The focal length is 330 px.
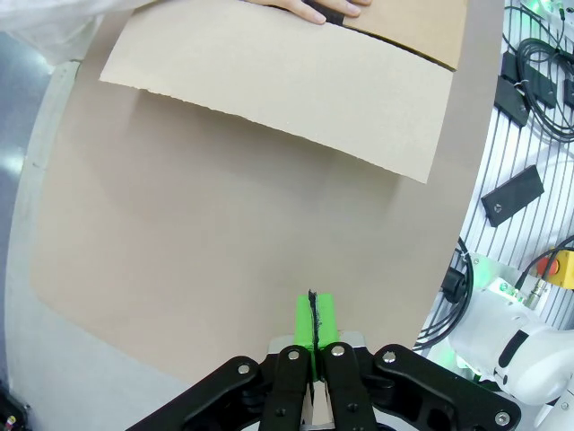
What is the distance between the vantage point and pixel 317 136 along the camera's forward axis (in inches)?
10.99

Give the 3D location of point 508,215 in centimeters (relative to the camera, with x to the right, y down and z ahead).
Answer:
(41.4, -0.5, 49.8)

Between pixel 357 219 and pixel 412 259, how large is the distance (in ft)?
0.292

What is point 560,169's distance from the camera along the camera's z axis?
49.9cm

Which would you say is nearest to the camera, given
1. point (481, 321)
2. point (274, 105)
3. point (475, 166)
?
point (274, 105)

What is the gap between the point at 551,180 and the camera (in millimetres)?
502

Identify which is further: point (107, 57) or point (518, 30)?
point (518, 30)

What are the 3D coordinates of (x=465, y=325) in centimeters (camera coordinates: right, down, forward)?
(31.2, 18.4, 47.5)

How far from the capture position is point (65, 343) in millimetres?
1332

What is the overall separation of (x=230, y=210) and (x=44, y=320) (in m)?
1.643

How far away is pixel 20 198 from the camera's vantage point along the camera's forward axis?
1355 millimetres

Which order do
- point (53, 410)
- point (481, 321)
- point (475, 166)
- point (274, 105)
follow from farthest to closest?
point (53, 410) → point (481, 321) → point (475, 166) → point (274, 105)

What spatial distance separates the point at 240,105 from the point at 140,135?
18.8 cm

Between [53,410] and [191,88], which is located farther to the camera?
[53,410]

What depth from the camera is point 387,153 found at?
27.5 centimetres

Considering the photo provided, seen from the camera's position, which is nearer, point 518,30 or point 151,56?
point 151,56

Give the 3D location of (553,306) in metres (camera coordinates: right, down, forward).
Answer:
(0.584, 0.192, 0.508)

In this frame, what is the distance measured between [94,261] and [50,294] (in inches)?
4.83

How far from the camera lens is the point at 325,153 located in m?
0.384

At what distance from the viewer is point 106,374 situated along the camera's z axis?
4.314ft

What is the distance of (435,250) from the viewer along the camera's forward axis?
0.385 m

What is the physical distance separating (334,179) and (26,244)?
1761mm

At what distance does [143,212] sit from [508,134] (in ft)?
2.112
